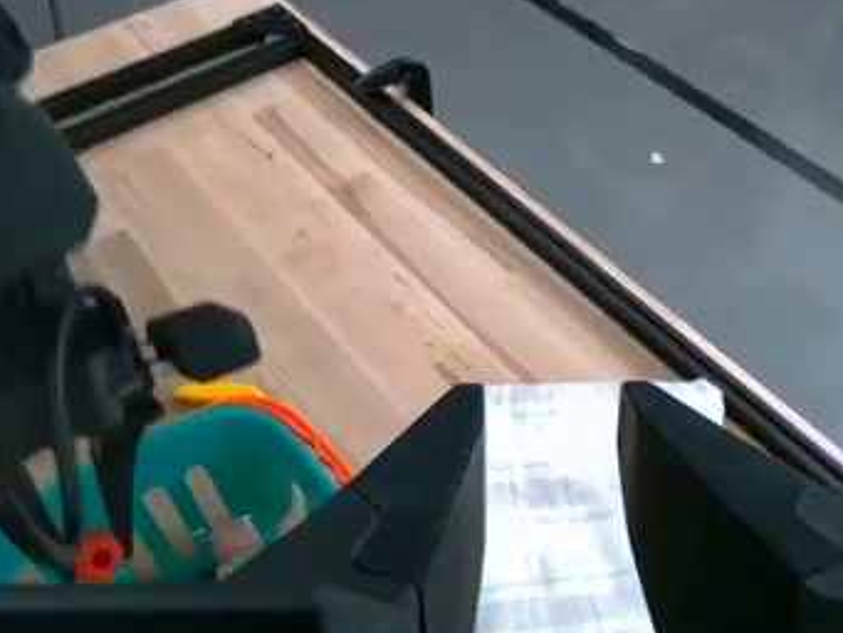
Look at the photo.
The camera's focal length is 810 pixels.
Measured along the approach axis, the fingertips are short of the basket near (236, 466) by 13 inches.
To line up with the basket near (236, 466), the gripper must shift left.
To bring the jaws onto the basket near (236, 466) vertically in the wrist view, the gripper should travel 9 inches down.
